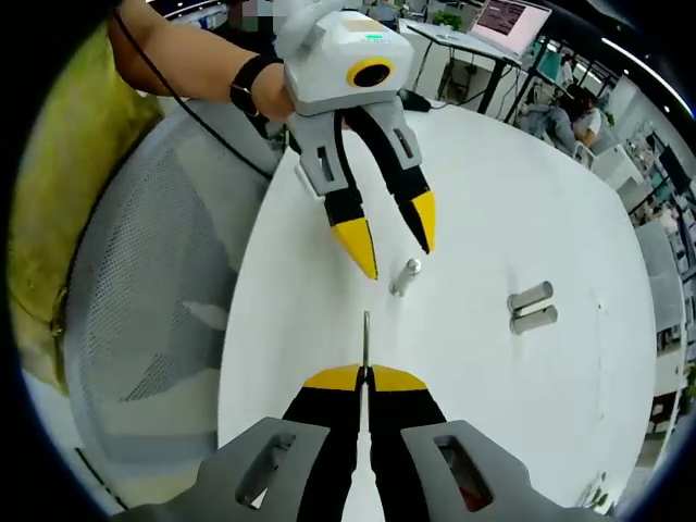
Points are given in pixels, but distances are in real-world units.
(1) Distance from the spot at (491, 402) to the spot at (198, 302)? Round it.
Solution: 35 centimeters
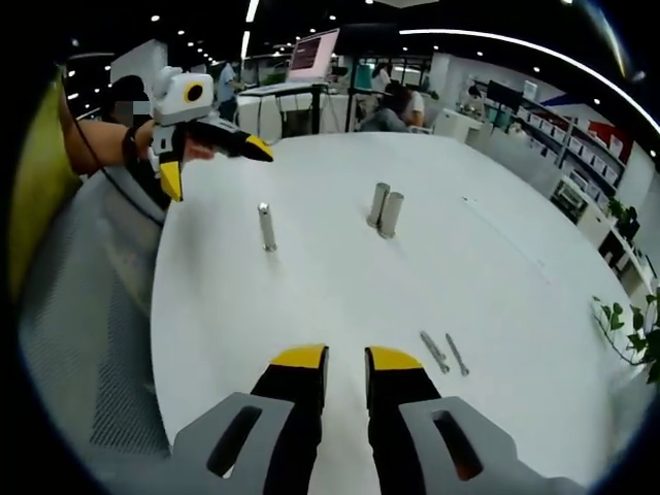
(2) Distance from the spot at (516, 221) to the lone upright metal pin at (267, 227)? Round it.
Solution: 52 centimeters
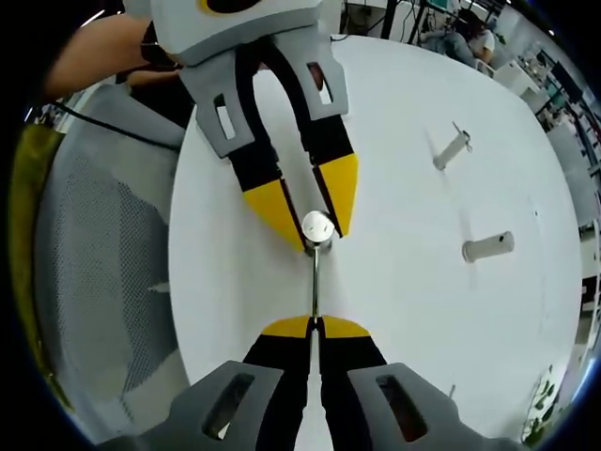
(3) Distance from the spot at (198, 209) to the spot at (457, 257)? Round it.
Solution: 28 centimeters
